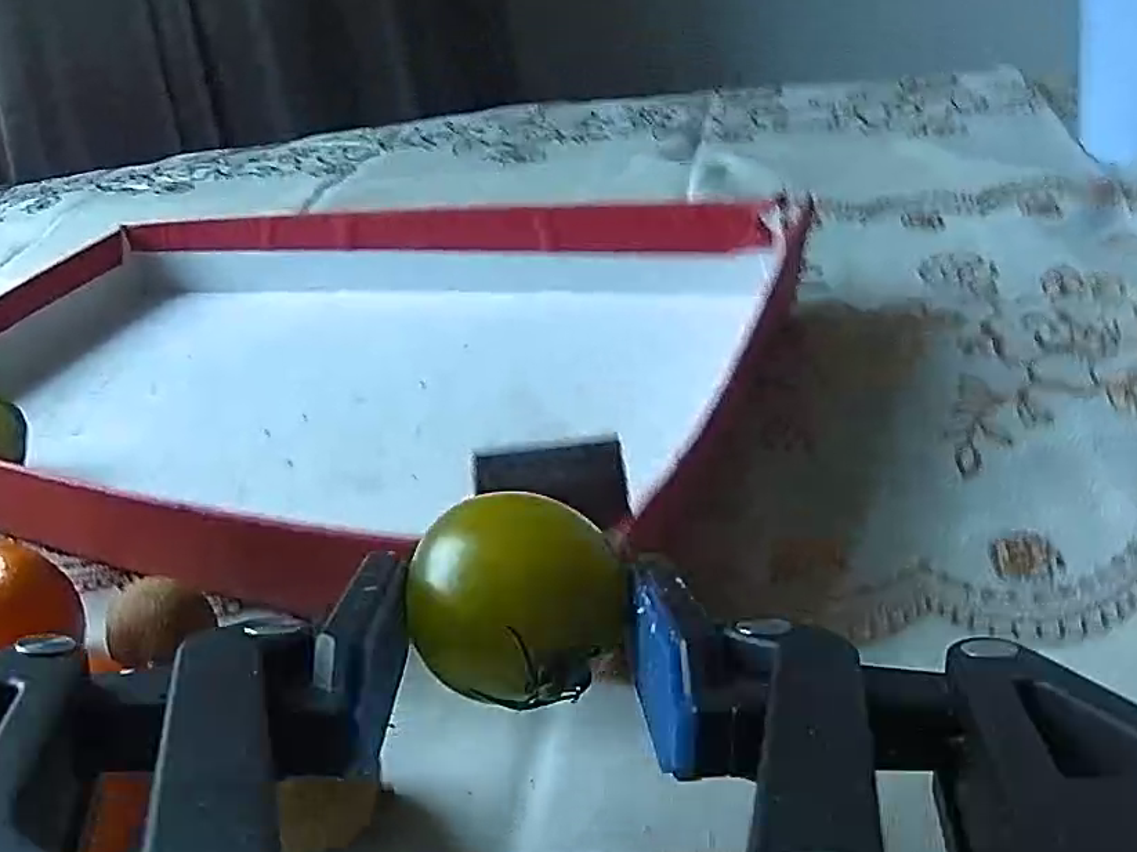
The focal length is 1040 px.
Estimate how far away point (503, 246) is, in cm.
39.6
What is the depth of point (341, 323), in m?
0.404
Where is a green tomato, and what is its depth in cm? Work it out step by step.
Position in the image: (520, 617)
Opposite edges: (517, 492), (517, 709)
Size in the image = 709 - 492 = 217 px
Physical size: about 2.8 cm
Depth = focal length * physical size / size in the image = 1040 * 2.8 / 217 = 13.4 cm
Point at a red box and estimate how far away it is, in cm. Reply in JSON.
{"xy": [306, 553], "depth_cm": 22.3}
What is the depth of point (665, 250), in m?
0.367
